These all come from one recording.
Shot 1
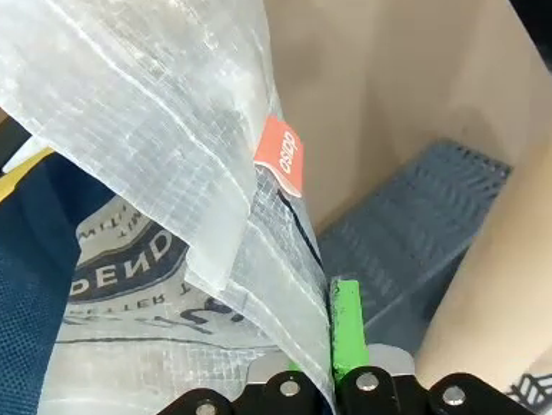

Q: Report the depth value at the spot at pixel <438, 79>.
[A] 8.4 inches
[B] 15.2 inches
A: [B]
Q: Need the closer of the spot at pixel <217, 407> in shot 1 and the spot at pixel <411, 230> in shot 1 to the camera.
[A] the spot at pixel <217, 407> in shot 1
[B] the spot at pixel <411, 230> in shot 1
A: [A]
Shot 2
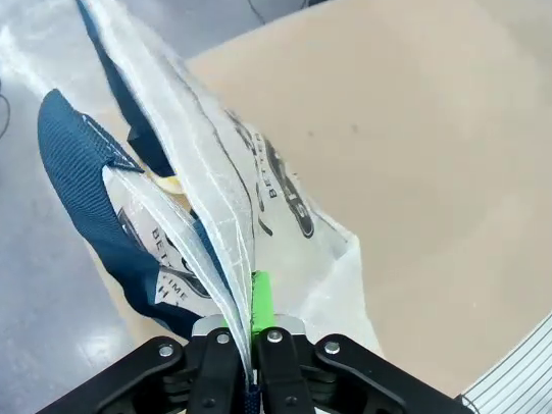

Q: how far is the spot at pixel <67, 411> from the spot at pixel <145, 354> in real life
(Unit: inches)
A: 1.2 inches
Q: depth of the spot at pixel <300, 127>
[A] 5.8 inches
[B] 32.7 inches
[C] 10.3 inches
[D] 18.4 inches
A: [D]
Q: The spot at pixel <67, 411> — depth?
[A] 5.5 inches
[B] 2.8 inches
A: [B]
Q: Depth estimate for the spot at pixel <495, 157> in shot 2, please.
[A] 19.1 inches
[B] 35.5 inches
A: [A]
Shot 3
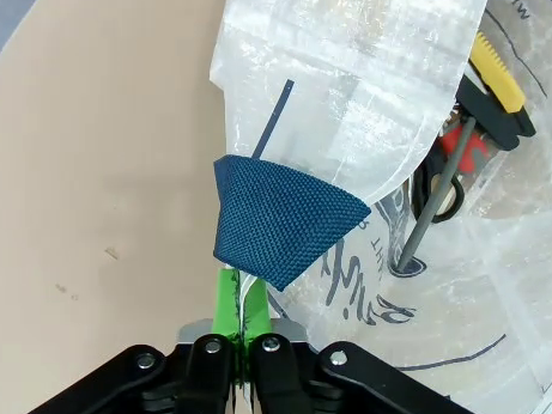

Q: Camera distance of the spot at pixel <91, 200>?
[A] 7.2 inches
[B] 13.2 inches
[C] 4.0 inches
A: [B]
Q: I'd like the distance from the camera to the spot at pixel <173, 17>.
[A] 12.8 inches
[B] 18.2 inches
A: [A]
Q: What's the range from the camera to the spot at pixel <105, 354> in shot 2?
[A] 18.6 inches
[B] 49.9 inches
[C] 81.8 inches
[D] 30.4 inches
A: [B]
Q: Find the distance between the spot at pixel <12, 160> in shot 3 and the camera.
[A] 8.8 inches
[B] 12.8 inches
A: [B]
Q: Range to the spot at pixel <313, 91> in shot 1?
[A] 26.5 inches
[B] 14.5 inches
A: [B]
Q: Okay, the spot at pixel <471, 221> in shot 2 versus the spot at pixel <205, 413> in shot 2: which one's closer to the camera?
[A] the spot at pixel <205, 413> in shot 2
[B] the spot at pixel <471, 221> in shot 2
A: [A]
